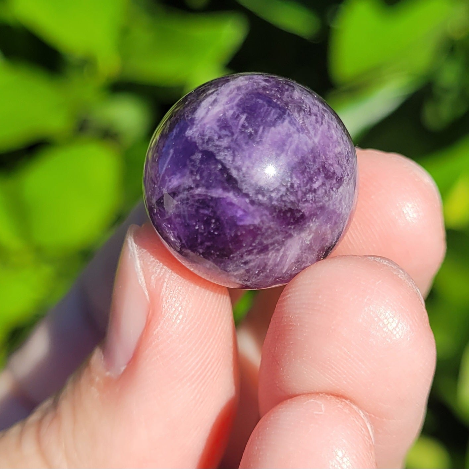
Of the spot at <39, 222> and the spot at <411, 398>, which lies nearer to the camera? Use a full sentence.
Of the spot at <39, 222> and the spot at <411, 398>, the lower depth value goes to the spot at <411, 398>.
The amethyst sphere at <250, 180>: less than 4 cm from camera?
nope
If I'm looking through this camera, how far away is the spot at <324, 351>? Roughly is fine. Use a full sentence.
The distance between the camera and the spot at <324, 351> comes out to 9 cm.
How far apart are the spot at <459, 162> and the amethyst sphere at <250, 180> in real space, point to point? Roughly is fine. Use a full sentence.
As the crow flies, the spot at <459, 162> to the amethyst sphere at <250, 180> is 5 cm.
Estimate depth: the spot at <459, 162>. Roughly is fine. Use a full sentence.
Looking through the camera, the spot at <459, 162> is about 12 cm away.
